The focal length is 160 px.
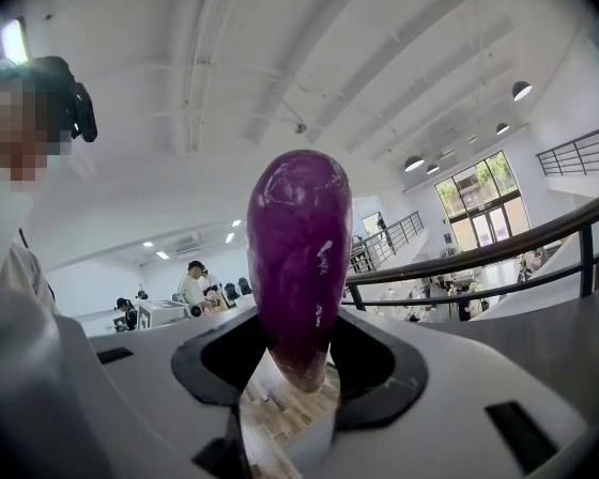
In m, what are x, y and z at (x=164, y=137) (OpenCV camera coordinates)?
(-1.877, -1.383, 1.589)

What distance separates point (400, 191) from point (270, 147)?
5627mm

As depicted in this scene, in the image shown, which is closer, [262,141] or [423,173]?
[262,141]

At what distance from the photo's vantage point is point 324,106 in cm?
245.7

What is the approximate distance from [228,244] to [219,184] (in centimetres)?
476.8

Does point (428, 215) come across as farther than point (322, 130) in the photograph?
Yes

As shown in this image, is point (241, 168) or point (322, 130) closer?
point (241, 168)

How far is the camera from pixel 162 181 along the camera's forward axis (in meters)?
1.785

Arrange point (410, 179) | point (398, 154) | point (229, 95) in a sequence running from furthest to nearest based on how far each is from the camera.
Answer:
point (410, 179)
point (398, 154)
point (229, 95)

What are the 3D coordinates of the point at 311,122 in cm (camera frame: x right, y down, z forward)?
(25.1, -237.2, 281.1)

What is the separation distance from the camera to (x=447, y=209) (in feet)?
16.712

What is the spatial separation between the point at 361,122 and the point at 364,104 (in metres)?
0.590

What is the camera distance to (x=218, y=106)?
167.2cm

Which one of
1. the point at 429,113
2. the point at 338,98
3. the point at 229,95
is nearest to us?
the point at 229,95

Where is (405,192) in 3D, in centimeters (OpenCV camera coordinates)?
(453.3, -193.5, 597.6)

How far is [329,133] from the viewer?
3.267 meters

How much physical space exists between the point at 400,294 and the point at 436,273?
14.077ft

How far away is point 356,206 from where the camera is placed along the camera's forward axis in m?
5.906

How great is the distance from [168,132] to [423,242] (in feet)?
24.595

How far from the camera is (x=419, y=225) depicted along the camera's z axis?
5.751 metres

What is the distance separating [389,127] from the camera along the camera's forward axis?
3.321 metres

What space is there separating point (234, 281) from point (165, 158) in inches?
226.02

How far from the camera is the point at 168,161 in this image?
1.841m
